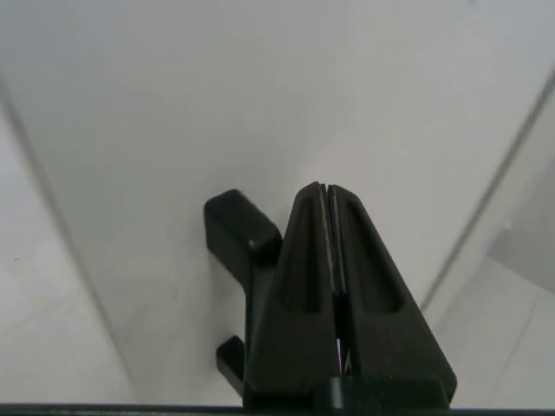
Comparing pixel 513,286 with pixel 31,327, the object at greater depth is pixel 513,286.
As far as I can tell, pixel 491,309 is 930 mm from the camera.
Pixel 465,332 appears at a camera distance of 876 mm.
The estimated distance from pixel 464,329 to pixel 57,295 is 954 mm.
Pixel 57,295 is at a depth of 882 mm.
A string stretched from pixel 2,340 to pixel 513,286 would measure 1227 mm.
Measured in 3D, the distance from pixel 31,327 to pixel 491,309 is 1070 mm.
